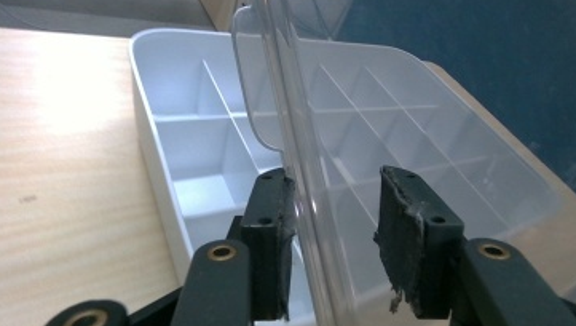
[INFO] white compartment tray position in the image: column 211, row 131
